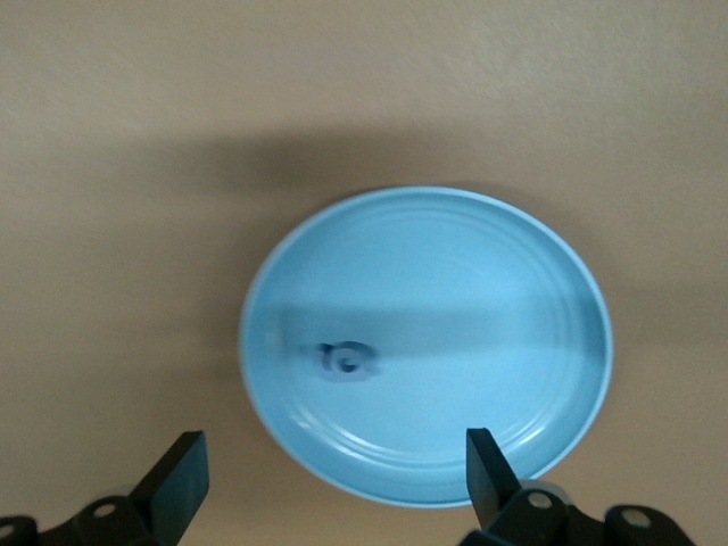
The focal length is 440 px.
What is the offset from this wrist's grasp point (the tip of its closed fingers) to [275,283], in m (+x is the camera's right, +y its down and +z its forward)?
(-0.038, -0.055, 0.074)

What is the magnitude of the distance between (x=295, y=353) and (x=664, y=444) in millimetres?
232

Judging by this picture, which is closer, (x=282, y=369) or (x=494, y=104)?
(x=494, y=104)

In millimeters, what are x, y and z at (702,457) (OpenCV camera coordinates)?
(205, 112, 266)

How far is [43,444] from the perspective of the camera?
12.53 inches

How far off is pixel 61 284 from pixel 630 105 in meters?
0.333

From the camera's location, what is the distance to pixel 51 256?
0.872 ft

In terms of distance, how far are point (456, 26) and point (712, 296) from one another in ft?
0.635

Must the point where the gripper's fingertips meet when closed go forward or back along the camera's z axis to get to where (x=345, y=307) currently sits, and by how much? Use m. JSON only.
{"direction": "forward", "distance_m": 0.089}

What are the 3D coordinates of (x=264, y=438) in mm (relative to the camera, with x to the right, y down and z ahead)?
(-69, 111, 296)

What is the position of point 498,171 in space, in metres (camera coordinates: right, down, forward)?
(0.067, -0.053, 0.223)

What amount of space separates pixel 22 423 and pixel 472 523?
32.8 cm

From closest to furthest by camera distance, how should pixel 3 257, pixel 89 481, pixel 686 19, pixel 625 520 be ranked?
pixel 625 520
pixel 686 19
pixel 3 257
pixel 89 481

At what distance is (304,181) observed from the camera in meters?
0.235

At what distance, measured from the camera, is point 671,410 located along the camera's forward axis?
258 millimetres

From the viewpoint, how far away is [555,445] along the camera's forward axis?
248mm

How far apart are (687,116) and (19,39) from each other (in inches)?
13.13

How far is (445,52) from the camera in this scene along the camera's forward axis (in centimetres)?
20.8

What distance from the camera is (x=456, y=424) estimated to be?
270mm

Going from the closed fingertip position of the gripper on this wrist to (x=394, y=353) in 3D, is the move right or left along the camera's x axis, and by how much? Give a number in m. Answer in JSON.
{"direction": "right", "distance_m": 0.027}

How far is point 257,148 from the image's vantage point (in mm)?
232

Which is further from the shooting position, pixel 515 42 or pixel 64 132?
pixel 64 132

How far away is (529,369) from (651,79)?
15.8 centimetres

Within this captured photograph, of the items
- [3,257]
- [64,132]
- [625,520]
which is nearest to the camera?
[625,520]

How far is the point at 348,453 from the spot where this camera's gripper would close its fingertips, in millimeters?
127

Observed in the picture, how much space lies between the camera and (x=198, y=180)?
24.1 centimetres

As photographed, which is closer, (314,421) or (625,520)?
(625,520)
